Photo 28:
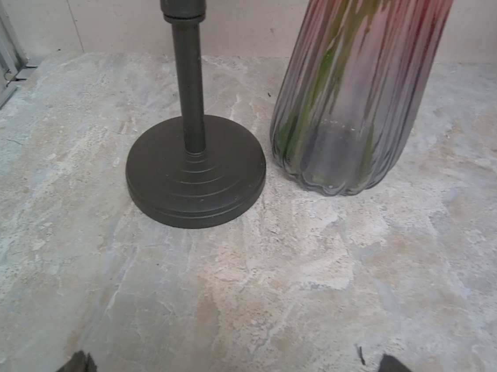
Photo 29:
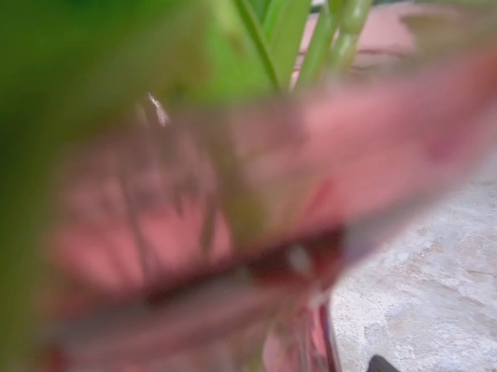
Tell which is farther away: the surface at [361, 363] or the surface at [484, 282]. surface at [484, 282]
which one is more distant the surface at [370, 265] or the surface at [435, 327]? surface at [370, 265]
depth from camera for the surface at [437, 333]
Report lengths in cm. 21.7
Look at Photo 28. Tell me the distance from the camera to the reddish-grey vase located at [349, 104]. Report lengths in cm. 19.3
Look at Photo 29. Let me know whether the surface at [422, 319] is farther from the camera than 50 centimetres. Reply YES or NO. NO
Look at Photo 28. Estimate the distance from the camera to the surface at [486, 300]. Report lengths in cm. 18.2
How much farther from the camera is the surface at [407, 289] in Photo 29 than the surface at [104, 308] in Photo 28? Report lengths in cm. 8.4
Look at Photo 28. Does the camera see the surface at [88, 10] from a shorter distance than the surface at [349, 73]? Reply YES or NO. NO
